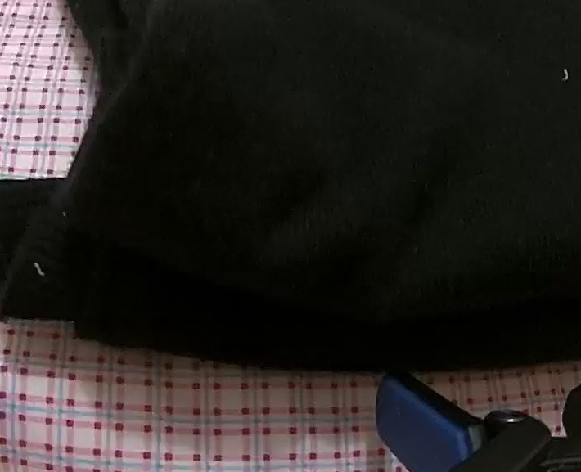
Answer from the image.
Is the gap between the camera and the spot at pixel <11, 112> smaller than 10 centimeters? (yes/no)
No.
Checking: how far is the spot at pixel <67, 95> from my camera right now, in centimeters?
19.8 centimeters.
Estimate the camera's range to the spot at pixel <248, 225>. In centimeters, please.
11.7 centimeters.
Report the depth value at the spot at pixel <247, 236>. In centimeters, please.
11.8 centimeters.
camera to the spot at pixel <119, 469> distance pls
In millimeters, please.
140 millimeters.
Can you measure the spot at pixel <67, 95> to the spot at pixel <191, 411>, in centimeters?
11.8 centimeters.
